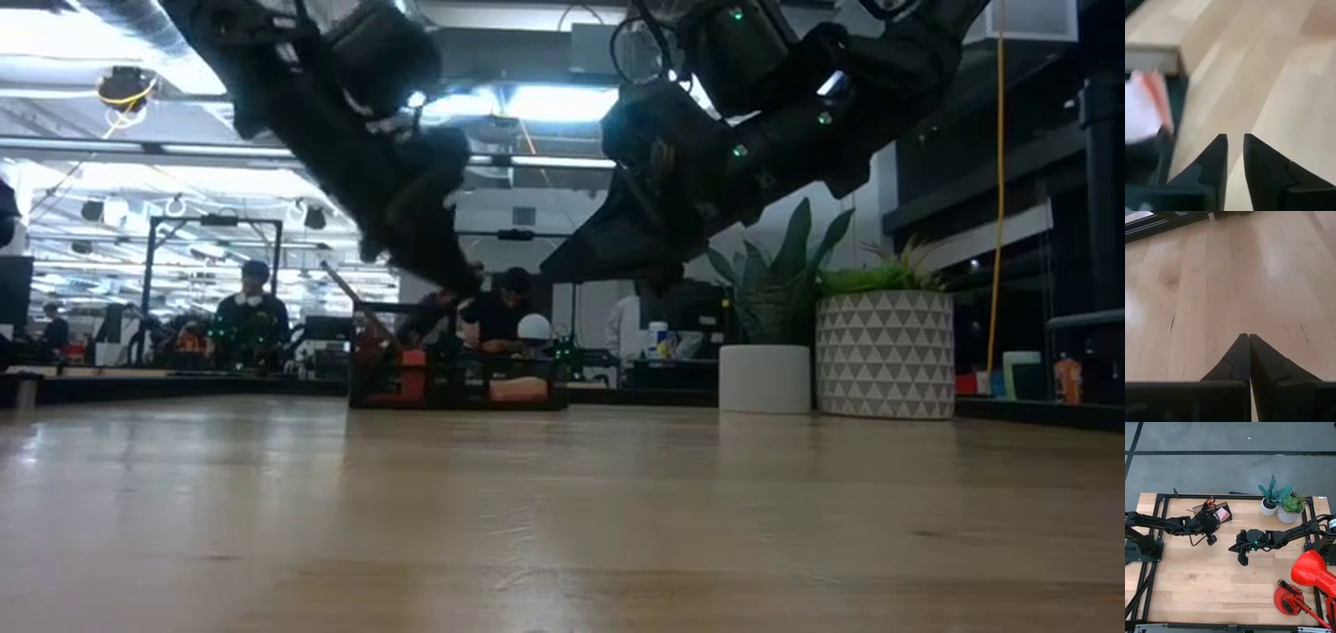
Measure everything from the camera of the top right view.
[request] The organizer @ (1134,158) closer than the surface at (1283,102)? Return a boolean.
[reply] true
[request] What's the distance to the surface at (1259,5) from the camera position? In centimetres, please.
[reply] 31.8
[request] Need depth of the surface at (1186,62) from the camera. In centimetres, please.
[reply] 26.2
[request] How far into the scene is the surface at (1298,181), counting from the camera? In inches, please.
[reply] 2.4
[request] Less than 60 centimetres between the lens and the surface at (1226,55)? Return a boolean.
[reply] true
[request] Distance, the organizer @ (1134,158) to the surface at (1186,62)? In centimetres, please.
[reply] 13.7
